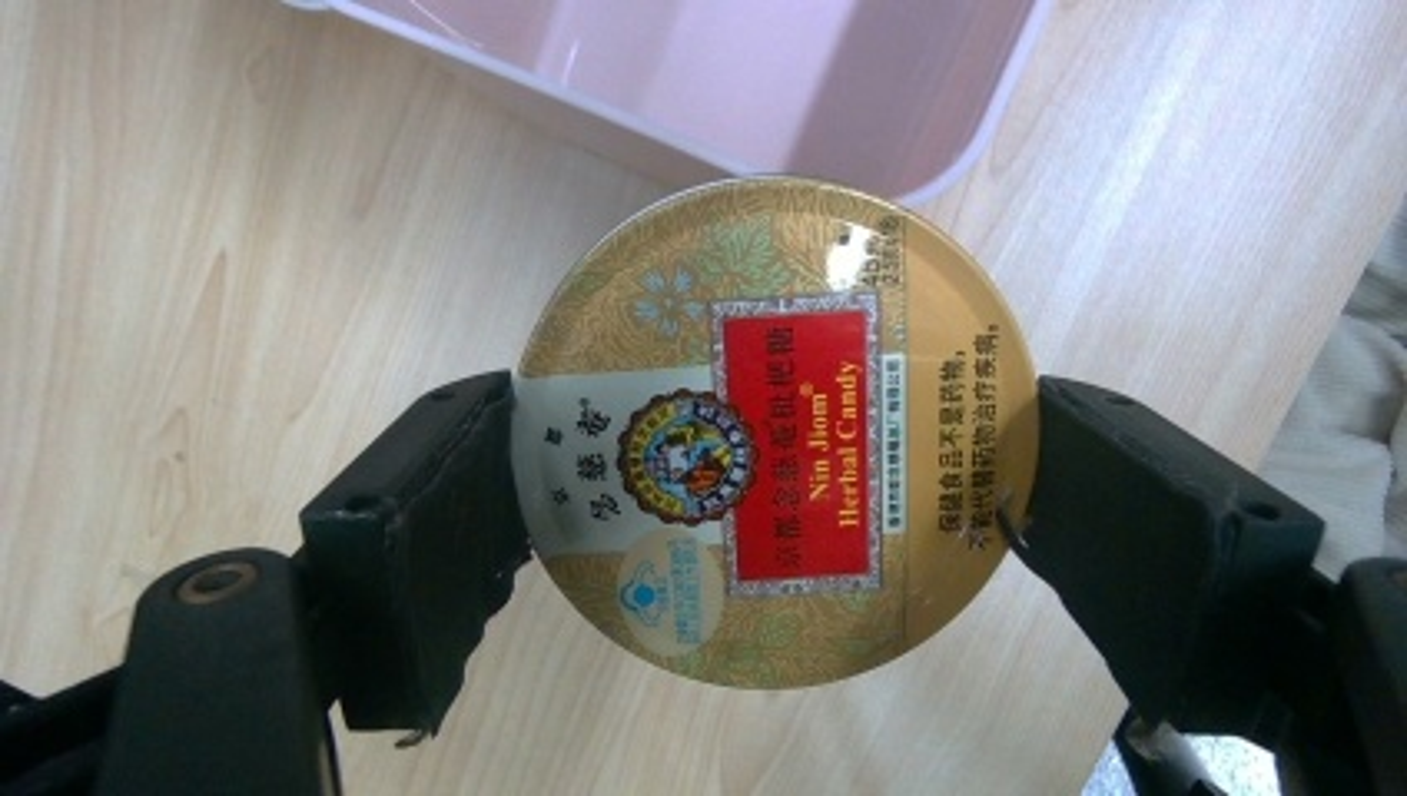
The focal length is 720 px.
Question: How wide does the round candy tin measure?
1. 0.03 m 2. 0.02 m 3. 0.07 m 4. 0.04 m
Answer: 3.

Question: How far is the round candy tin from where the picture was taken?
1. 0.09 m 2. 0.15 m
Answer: 1.

